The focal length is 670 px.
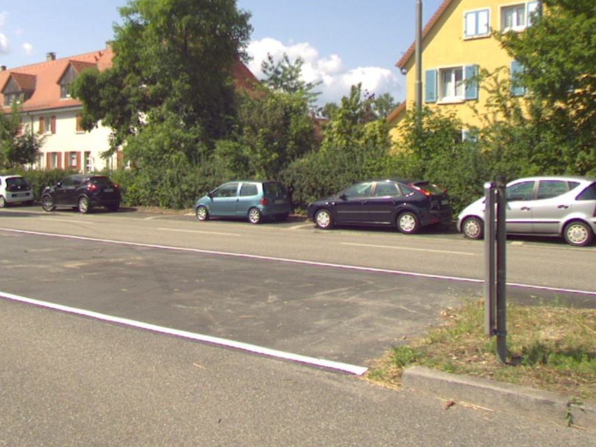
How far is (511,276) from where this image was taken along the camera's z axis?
10372 millimetres

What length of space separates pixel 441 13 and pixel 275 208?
13.5 meters

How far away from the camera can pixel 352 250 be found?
13790 millimetres

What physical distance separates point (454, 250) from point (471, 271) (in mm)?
3940

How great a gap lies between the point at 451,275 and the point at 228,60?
18796 mm

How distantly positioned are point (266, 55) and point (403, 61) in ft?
25.4

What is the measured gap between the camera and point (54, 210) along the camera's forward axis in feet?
93.2

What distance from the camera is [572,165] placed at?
18966 mm

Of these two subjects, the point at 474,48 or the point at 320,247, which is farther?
the point at 474,48

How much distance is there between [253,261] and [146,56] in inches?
668

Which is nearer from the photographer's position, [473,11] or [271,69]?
[271,69]

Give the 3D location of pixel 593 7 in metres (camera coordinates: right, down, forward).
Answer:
(7.96, -5.72, 18.79)

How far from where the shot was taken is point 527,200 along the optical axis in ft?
56.2

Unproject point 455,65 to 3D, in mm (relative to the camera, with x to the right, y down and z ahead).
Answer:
(6799, -6723, 29720)

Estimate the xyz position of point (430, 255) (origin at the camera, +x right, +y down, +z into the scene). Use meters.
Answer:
(2.44, 0.55, 13.08)

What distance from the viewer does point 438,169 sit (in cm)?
2095

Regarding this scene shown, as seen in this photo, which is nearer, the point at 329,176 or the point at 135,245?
the point at 135,245

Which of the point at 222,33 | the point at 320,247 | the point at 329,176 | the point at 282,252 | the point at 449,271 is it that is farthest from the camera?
the point at 222,33

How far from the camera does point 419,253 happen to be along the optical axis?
13.4 m

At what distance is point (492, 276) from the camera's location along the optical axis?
10133 millimetres

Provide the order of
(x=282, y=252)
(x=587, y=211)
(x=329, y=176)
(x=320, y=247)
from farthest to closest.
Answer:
(x=329, y=176) → (x=587, y=211) → (x=320, y=247) → (x=282, y=252)

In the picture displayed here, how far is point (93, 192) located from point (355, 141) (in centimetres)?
1105

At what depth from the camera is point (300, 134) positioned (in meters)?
24.1
